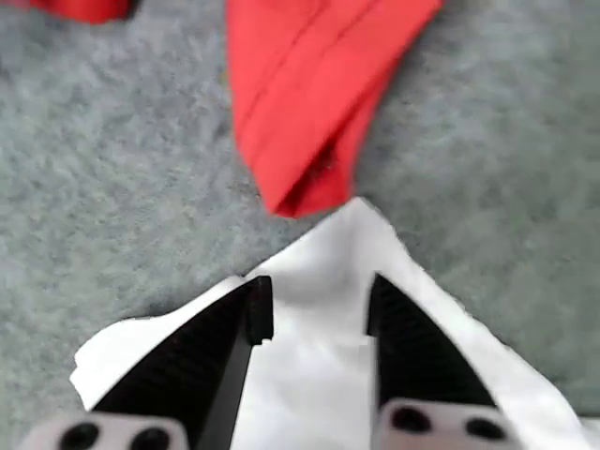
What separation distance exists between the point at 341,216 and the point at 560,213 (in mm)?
68

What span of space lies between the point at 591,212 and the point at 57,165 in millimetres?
168

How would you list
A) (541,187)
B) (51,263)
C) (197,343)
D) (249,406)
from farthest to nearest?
1. (249,406)
2. (51,263)
3. (541,187)
4. (197,343)

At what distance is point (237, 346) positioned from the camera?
10.4 centimetres

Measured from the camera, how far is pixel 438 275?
0.15 m

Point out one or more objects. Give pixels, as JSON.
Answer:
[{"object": "red shirt", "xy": [309, 94]}]

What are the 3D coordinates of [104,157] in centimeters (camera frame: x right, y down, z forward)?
(-5.7, -1.9, 13.3)

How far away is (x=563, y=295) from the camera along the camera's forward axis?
151 millimetres

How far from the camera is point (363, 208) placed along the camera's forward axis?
0.14 metres

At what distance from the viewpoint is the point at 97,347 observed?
0.18 metres

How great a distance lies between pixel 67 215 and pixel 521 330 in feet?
0.55

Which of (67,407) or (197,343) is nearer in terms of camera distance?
(197,343)

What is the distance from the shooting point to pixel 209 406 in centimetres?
8.1

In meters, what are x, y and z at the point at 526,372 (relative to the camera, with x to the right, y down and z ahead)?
(0.089, 0.057, 0.161)

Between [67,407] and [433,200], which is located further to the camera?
[67,407]

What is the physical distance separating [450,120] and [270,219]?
6.2 centimetres

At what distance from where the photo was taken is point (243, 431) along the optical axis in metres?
0.20

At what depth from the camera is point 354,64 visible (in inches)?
3.73
